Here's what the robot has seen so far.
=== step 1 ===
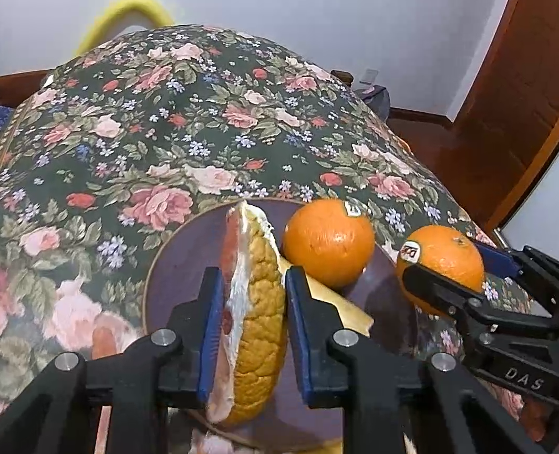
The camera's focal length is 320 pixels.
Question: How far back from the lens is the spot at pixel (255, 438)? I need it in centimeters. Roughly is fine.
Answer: 15 centimetres

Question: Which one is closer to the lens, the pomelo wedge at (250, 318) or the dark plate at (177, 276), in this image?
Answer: the pomelo wedge

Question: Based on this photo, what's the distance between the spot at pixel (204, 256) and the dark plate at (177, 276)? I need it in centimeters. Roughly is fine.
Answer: 3 centimetres

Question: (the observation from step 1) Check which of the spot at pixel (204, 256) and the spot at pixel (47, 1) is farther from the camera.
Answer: the spot at pixel (47, 1)

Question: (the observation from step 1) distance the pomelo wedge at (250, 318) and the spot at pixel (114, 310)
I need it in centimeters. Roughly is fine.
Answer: 13 centimetres

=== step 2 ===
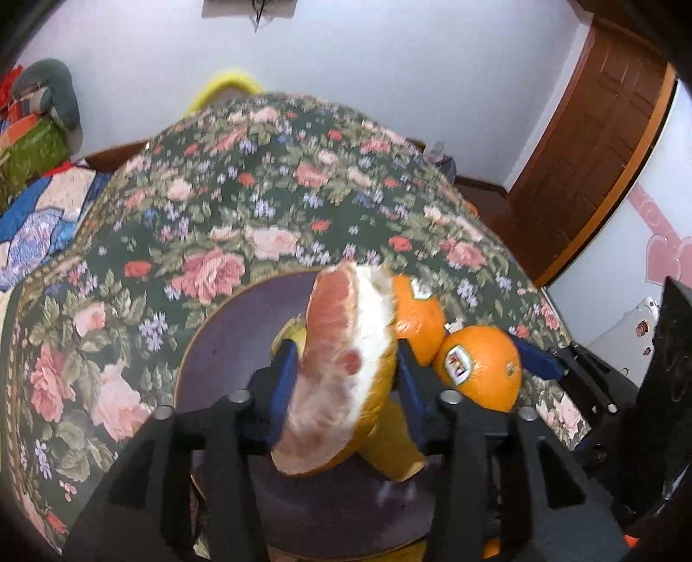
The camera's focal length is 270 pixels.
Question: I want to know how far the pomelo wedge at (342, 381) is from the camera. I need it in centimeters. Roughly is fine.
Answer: 10 centimetres

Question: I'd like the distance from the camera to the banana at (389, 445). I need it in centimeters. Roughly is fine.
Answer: 11 centimetres

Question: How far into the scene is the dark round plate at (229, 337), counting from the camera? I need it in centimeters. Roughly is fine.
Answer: 15 centimetres

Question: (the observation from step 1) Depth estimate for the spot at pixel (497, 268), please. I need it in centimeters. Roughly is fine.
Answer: 19 centimetres

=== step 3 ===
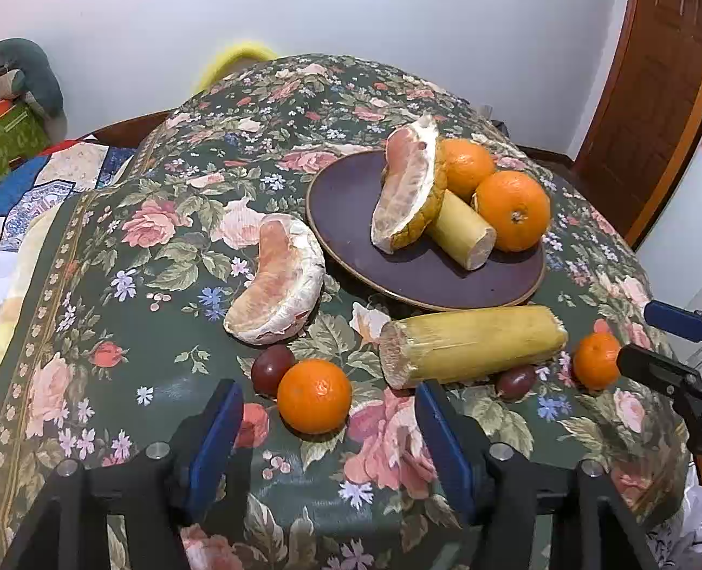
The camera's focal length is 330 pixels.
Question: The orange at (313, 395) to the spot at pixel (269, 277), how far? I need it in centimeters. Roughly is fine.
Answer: 8 centimetres

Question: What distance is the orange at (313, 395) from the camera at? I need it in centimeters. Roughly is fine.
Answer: 13 centimetres

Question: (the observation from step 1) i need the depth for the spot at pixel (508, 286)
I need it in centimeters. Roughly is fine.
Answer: 32 centimetres

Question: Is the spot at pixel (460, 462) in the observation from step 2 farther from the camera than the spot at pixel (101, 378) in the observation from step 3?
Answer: no

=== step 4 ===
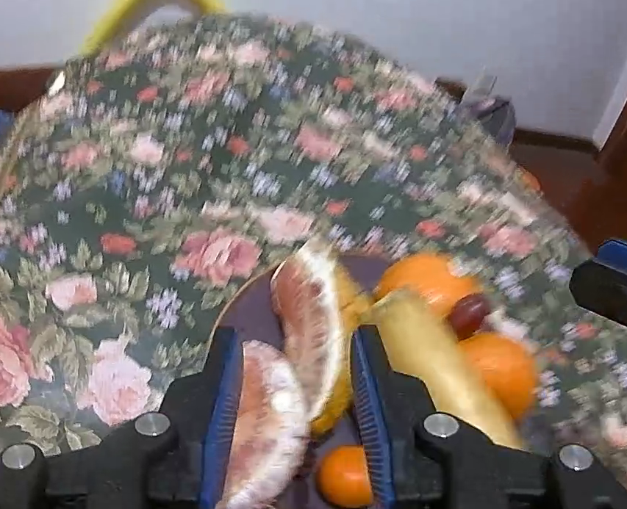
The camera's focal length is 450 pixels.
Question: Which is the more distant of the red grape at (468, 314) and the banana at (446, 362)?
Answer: the red grape

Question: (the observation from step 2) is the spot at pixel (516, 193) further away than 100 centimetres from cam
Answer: yes

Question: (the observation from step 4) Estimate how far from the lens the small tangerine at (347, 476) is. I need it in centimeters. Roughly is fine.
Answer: 19 centimetres

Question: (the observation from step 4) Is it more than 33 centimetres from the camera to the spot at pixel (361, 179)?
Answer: yes

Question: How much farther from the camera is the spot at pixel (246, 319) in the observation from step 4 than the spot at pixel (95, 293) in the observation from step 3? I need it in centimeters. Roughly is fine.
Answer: 9 centimetres

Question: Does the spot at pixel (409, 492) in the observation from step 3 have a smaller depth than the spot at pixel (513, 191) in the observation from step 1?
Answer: yes

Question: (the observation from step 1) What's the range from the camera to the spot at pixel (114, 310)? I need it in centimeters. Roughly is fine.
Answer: 19 centimetres

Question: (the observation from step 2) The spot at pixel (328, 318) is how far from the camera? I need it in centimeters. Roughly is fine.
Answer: 11 centimetres

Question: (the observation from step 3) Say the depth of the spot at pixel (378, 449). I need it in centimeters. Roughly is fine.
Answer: 14 centimetres

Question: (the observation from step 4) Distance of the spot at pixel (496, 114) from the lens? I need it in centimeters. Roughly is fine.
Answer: 147 centimetres

